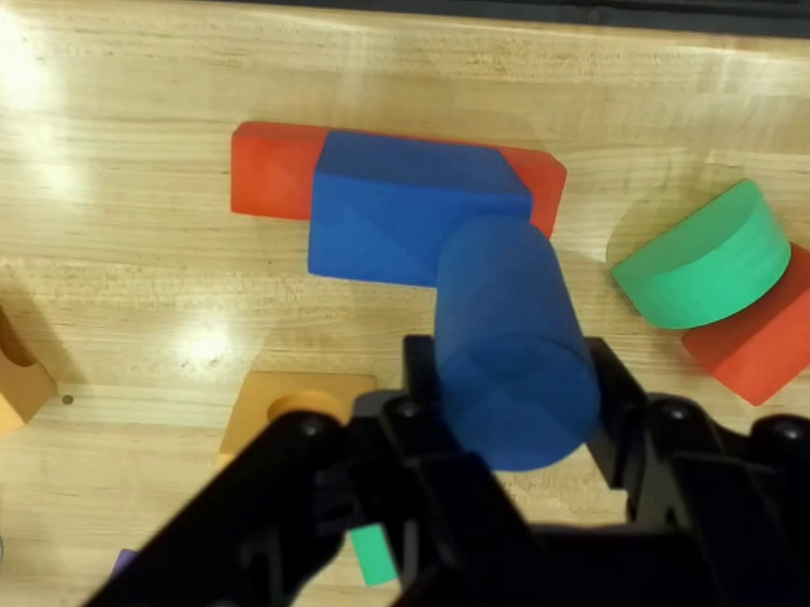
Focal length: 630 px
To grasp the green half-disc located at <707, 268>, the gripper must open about 0.052 meters.
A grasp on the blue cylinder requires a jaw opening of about 0.035 meters.
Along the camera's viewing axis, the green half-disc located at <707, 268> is 0.296 meters out.
